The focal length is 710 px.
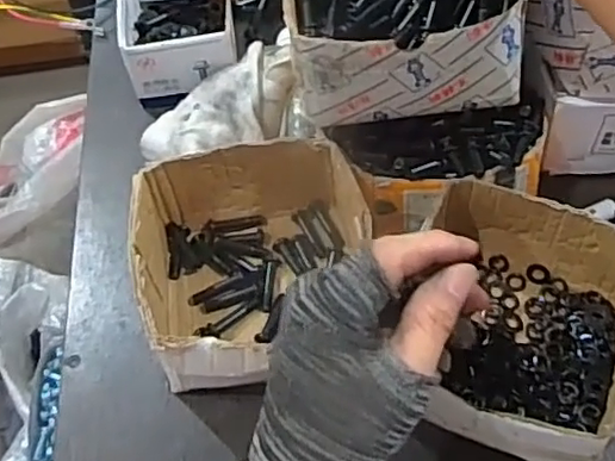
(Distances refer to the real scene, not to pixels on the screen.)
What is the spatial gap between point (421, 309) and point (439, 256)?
0.03 metres

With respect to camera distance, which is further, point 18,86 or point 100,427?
point 18,86

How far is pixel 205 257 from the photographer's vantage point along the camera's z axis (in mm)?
512

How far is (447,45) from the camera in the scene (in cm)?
40.0

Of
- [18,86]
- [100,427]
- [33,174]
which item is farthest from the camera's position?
[18,86]

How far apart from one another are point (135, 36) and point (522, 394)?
0.43 metres

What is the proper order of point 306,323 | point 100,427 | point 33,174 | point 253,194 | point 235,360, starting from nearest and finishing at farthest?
point 306,323 → point 235,360 → point 100,427 → point 253,194 → point 33,174

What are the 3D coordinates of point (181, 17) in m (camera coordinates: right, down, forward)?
(-0.113, -0.193, 0.637)

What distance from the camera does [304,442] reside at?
0.32m

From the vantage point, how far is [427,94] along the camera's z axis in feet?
1.42

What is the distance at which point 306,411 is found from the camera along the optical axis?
0.31 meters

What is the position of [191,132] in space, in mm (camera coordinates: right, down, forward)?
(-86, -74, 535)

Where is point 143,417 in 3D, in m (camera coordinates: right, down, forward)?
(-0.100, 0.114, 0.462)

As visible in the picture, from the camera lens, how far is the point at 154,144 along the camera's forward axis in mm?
543

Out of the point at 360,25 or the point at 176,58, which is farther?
the point at 176,58

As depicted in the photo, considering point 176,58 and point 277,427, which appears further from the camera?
point 176,58

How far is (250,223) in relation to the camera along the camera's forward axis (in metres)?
0.53

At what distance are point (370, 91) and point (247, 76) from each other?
0.482 ft

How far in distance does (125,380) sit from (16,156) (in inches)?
18.61

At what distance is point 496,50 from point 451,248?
150mm

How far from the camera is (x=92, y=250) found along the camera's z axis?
0.53m

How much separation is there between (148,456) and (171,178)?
174mm

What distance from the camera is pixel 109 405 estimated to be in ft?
1.53
